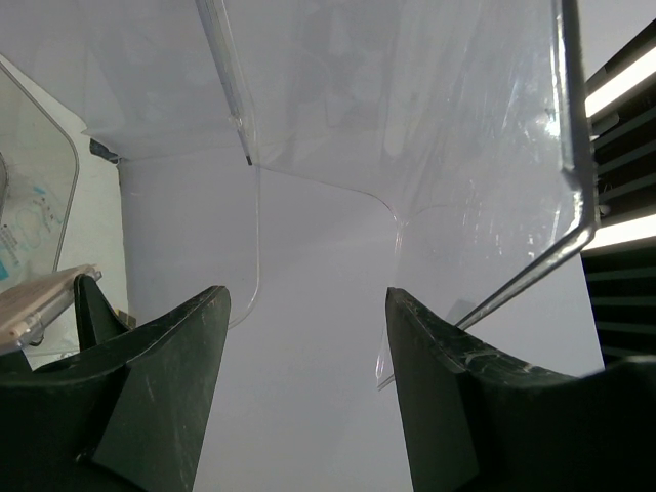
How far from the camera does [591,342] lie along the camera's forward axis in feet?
2.628

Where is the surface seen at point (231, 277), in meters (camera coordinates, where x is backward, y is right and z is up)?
(-0.845, -0.187, -0.057)

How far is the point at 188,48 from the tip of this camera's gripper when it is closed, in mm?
507

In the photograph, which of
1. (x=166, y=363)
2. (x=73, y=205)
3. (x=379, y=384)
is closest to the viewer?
(x=166, y=363)

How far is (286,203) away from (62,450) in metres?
0.822

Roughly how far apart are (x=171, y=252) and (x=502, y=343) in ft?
2.305

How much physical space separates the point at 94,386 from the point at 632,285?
8.662 feet

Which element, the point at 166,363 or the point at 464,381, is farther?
the point at 166,363

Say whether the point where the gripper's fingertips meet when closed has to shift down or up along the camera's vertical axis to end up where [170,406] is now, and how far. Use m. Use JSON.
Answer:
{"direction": "down", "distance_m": 0.021}

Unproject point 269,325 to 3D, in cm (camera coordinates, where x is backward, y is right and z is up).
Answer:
(-83.2, -10.6, -15.6)

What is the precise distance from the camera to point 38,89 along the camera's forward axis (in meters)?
0.576

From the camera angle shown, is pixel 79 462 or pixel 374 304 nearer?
pixel 79 462

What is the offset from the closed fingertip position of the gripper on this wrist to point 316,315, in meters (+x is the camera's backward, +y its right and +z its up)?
(-0.688, -0.003, -0.119)

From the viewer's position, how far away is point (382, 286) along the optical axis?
84.3 centimetres

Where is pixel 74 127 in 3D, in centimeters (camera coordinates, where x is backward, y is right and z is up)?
(-65.6, -40.6, 20.1)

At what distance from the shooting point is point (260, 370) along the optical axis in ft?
2.689

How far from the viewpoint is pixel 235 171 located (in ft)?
2.882

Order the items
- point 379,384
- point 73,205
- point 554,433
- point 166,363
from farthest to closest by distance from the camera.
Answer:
point 379,384
point 73,205
point 166,363
point 554,433

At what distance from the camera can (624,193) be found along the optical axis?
6.712 feet

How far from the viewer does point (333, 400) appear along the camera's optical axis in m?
0.812

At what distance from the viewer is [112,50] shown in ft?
1.705

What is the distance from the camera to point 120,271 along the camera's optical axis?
2.483 feet

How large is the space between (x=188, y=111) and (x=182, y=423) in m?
0.685

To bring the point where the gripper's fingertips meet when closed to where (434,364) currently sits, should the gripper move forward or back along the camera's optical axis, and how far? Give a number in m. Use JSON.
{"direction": "back", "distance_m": 0.065}

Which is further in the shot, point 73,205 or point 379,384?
point 379,384

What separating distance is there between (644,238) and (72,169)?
2.341m

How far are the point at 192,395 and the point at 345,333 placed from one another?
29.05 inches
